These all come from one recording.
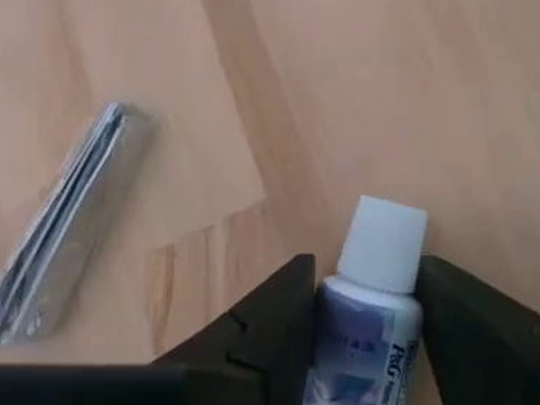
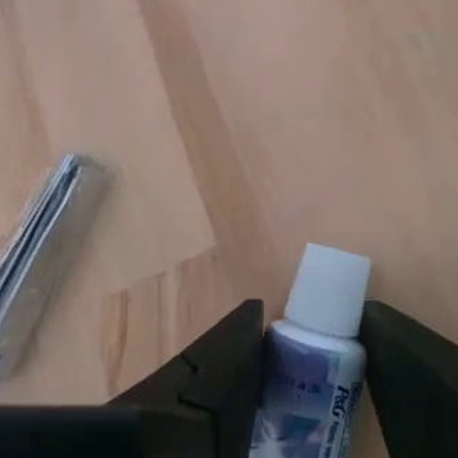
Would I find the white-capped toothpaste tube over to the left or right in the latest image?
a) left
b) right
b)

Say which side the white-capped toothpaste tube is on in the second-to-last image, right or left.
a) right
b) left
a)

